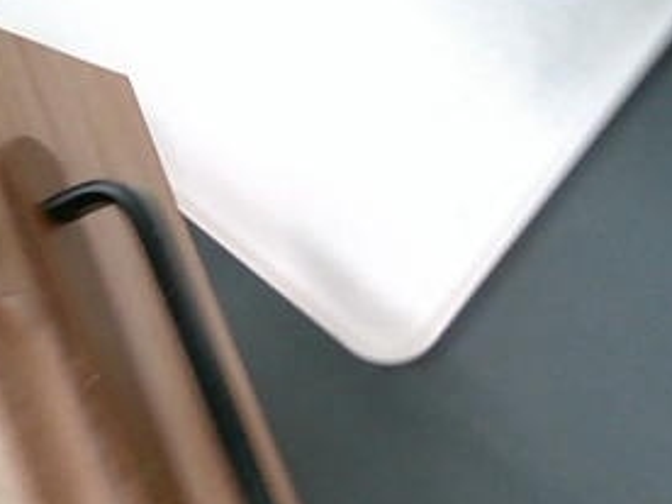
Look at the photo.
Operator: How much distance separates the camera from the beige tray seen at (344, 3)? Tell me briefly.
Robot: Measured from the camera, the beige tray seen at (344, 3) is 20.4 inches away.
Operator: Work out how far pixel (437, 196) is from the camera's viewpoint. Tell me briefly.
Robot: From the lens, pixel (437, 196) is about 20.0 inches away.
